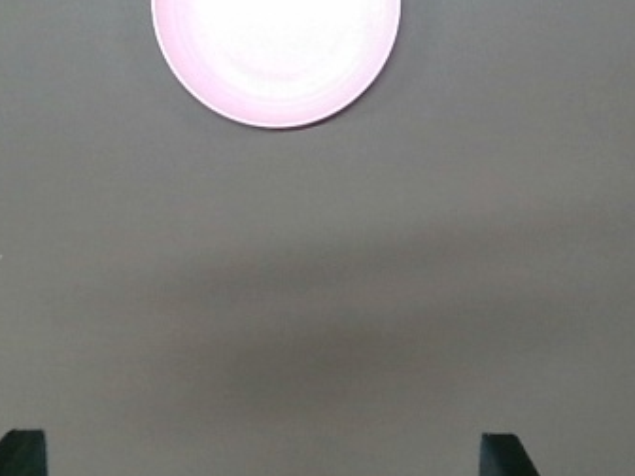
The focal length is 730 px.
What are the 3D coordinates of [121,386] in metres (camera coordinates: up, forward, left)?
(-0.131, 0.666, 0.175)

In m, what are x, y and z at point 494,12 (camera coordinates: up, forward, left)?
(0.185, 0.585, -0.144)

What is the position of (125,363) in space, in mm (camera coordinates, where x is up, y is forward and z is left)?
(-110, 661, 170)

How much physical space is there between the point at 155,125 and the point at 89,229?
0.109m

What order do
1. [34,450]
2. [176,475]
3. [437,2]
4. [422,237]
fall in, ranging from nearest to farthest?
[34,450], [437,2], [422,237], [176,475]

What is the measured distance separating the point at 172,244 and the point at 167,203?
0.120ft

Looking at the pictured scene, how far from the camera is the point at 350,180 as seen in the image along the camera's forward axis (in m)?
0.619

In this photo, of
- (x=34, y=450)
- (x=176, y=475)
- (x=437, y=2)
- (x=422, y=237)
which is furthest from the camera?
(x=176, y=475)

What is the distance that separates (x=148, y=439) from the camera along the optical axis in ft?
2.219

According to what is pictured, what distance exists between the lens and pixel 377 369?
656 mm

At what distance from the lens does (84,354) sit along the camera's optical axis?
66.0cm

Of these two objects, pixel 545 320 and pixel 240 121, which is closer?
pixel 240 121

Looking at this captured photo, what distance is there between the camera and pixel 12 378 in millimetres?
667

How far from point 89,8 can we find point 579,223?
0.449 m

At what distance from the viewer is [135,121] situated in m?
0.612

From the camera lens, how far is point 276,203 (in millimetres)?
625

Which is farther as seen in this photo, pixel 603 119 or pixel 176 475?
pixel 176 475

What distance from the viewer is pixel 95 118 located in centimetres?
61.2

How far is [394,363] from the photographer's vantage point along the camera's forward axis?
25.76 inches

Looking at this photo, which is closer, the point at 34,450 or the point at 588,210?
the point at 34,450

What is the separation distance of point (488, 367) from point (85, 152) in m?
0.395

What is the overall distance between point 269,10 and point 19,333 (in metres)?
0.359

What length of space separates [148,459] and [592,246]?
43.6cm
